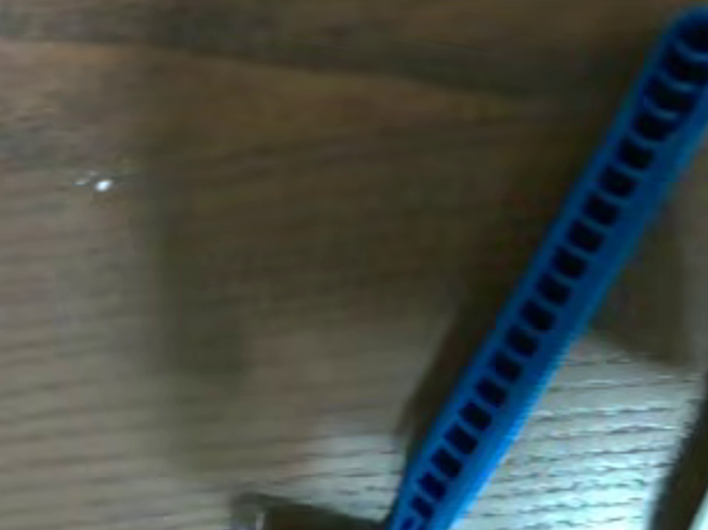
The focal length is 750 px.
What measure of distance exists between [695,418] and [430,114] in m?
0.065

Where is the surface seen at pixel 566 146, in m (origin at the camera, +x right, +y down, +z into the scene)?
(0.032, -0.018, 0.111)

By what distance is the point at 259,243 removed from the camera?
12.3 cm

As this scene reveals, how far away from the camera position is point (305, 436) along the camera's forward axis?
12.7cm

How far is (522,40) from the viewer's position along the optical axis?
11.0 cm

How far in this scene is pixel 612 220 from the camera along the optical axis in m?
0.105

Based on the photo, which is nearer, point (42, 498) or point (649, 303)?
point (649, 303)

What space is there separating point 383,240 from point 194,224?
0.030 m

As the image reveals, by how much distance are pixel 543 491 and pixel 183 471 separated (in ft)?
0.199

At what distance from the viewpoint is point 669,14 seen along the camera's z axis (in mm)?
105

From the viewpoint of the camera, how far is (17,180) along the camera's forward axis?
128 mm

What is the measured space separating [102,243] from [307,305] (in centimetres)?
3.3

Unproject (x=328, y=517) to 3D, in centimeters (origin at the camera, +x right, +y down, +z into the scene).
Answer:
(-0.4, 4.3, 12.9)

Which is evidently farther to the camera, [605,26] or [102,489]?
[102,489]

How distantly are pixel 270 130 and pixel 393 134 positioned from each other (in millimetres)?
19

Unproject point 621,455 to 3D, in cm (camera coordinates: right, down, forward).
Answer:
(4.4, 3.2, 11.8)

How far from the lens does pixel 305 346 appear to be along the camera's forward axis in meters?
0.124

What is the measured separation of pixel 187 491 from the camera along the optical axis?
0.133 metres

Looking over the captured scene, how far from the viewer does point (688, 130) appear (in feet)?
0.325

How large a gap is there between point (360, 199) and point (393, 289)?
1.5cm
